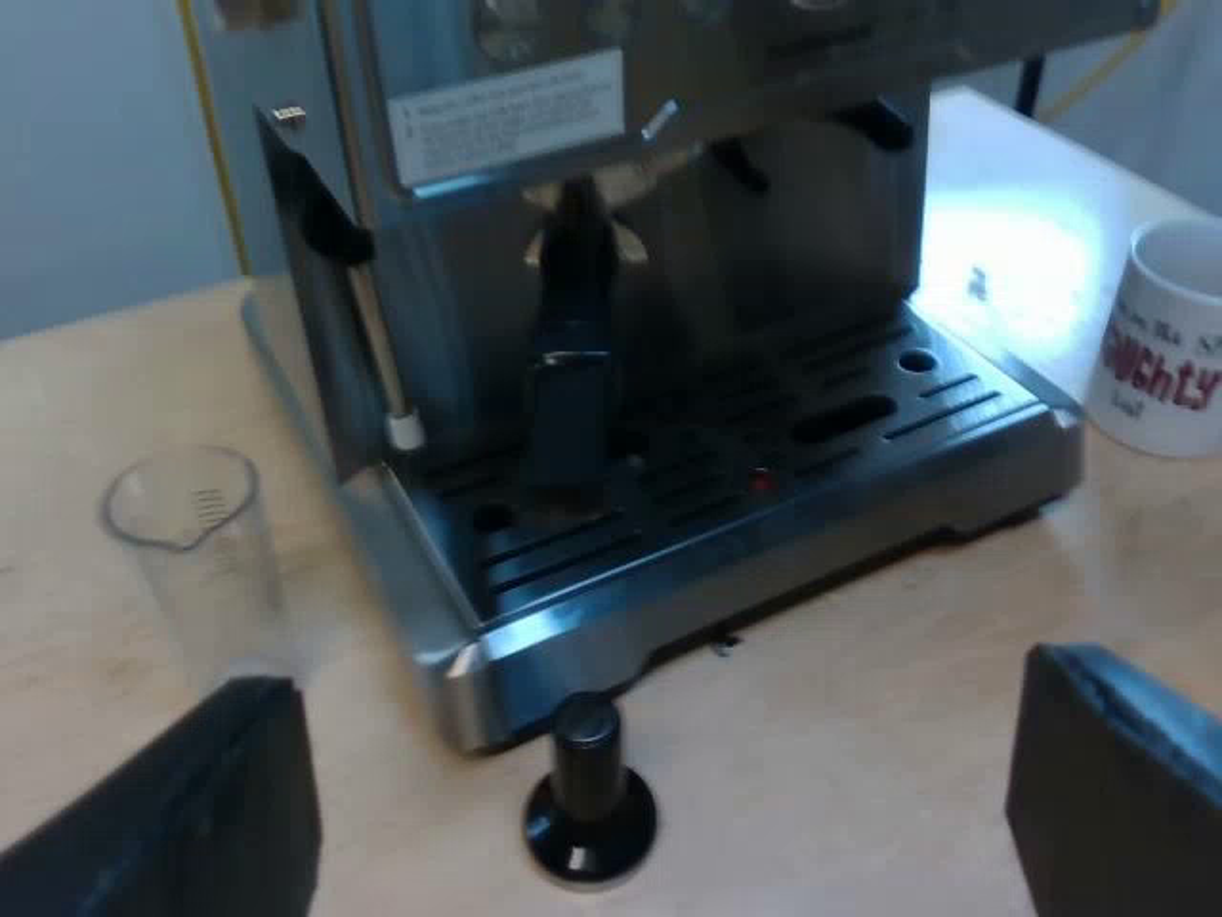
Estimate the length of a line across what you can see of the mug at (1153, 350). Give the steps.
True span ≈ 11.3 cm
Endpoints: (1153, 224), (1153, 453)
Span in pixels = 453 − 224 = 229 px
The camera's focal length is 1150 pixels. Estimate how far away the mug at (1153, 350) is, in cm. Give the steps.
Depth = focal length × true span / span in pixels = 1150 × 11.3 / 229 = 56.7 cm
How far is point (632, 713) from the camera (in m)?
0.475
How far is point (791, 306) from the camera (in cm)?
57.7
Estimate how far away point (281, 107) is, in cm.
36.7
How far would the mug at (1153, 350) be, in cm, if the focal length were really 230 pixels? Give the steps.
Depth = focal length × true span / span in pixels = 230 × 11.3 / 229 = 11.3 cm
